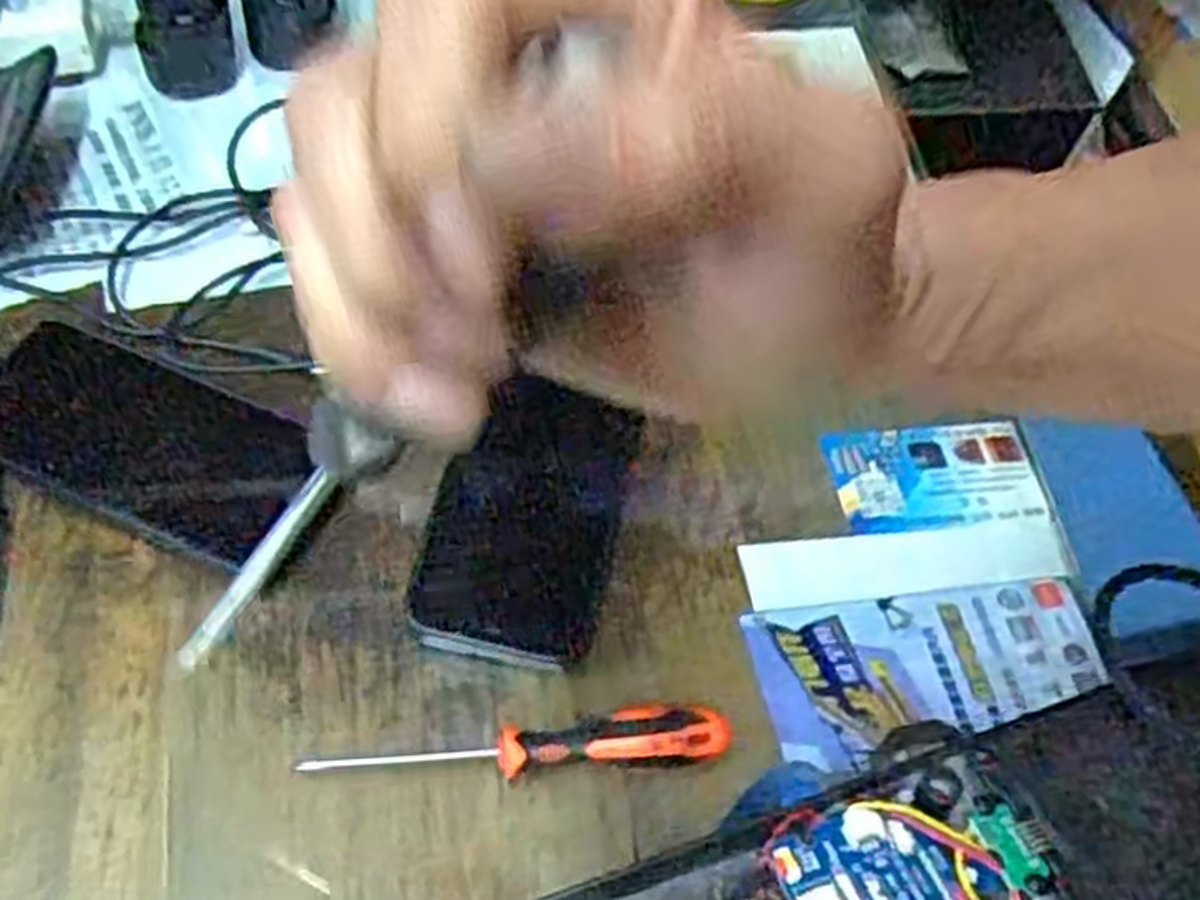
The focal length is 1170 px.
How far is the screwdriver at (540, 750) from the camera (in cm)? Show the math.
Edges: (296, 766), (732, 728)
Real size across the view ≈ 16.0 cm
Apparent size = √((732 - 296)² + (766 - 728)²) = 438 px
Depth = focal length · real size / apparent size = 1170 · 16.0 / 438 = 42.7 cm
